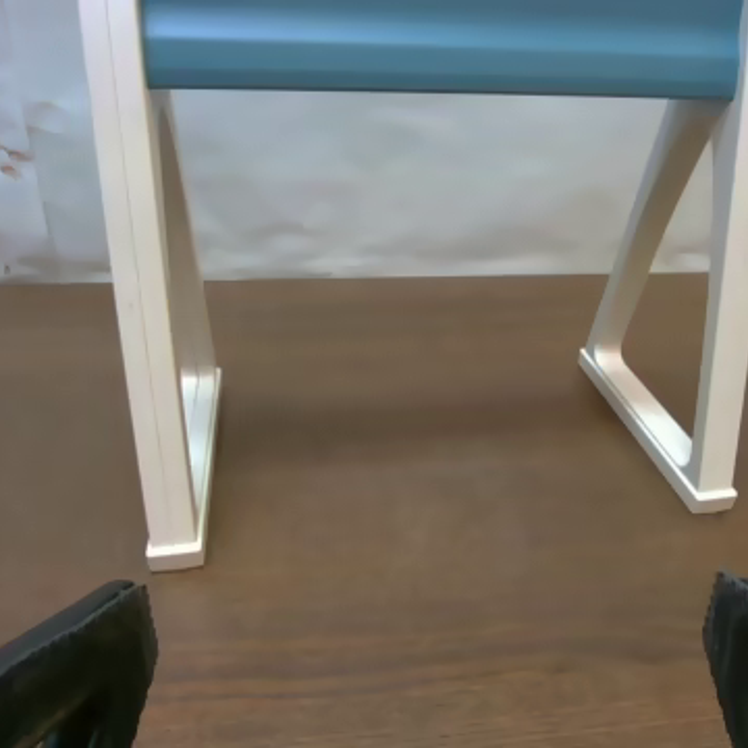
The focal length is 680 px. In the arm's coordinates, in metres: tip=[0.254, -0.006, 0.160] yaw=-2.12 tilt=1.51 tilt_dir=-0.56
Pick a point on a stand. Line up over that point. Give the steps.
Stand: at (437, 42)
Where the gripper would land: below the image
Offset right in the image ≈ -0.004 m
Offset up in the image ≈ 0.244 m
Image right, in the arm's axes = (cos(yaw), sin(yaw)) = (cos(-2.12), sin(-2.12)) = (-0.522, -0.853)
Image up, in the arm's axes = (-sin(yaw), cos(yaw)) = (0.853, -0.522)
Move = offset right × image right + offset up × image up = -0.004 × (-0.522, -0.853) + 0.244 × (0.853, -0.522) = (0.210, -0.124) m
Goal = tip + move = (0.254, -0.006) + (0.210, -0.124) = (0.464, -0.130) m
Distance to move = √(0.210² + (-0.124)²) = 0.244 m
Lined up before the move (within 0.02 m)? 0.244 ≥ 0.02, so no
